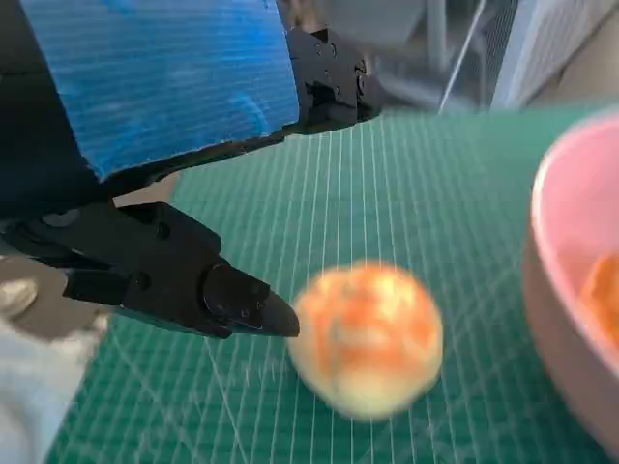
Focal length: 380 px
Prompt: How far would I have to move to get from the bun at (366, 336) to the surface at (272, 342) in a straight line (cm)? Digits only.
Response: 7.5

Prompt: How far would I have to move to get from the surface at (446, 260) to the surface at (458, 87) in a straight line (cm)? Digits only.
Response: 128.9

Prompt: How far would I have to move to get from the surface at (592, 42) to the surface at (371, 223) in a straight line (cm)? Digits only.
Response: 203.2

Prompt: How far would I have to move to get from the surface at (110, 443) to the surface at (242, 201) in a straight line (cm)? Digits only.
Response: 18.7

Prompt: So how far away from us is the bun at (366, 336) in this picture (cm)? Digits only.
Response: 16.8

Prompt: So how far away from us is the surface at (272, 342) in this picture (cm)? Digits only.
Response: 22.4

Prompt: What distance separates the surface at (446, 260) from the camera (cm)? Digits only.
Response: 25.3

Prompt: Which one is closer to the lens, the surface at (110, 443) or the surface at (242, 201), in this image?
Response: surface at (110, 443)

